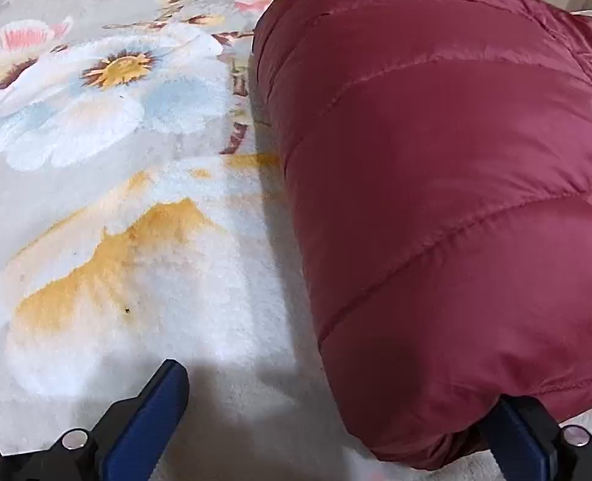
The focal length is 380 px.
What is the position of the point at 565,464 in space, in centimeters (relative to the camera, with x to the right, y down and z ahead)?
(5.7, 4.8, 5.5)

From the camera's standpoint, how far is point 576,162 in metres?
0.08

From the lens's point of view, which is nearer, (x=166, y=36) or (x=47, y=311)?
(x=47, y=311)

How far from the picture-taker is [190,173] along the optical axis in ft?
0.60

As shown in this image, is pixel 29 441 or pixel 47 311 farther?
pixel 47 311

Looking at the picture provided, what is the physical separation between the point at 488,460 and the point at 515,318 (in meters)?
0.07

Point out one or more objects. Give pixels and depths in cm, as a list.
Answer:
- maroon quilted puffer jacket (469, 187): 8.2 cm
- floral fleece blanket (78, 199): 16.8 cm

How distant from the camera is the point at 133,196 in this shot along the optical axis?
169mm

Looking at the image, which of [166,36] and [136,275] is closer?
[136,275]

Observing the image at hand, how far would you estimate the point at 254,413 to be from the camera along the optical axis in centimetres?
11.3

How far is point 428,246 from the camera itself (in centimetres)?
8.2

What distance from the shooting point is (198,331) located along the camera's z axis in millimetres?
130

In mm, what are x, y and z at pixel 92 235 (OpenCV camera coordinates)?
(-92, -3, 153)

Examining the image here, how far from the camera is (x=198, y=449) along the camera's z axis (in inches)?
4.04

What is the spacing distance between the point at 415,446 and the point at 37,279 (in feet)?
0.52

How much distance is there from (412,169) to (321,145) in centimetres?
3.8

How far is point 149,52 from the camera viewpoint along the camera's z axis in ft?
0.90

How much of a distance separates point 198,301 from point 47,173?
131 mm
